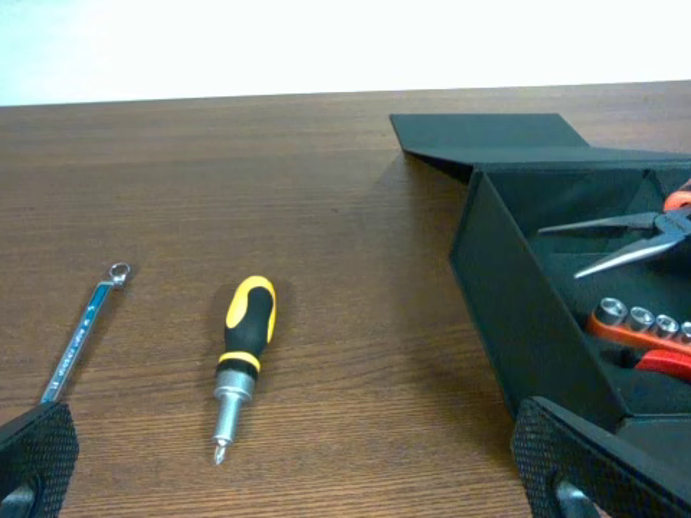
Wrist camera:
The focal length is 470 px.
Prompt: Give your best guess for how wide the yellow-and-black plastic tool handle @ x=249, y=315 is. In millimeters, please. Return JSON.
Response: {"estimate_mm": 28}

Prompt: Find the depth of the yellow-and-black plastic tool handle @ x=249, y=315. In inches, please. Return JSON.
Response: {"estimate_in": 11.1}

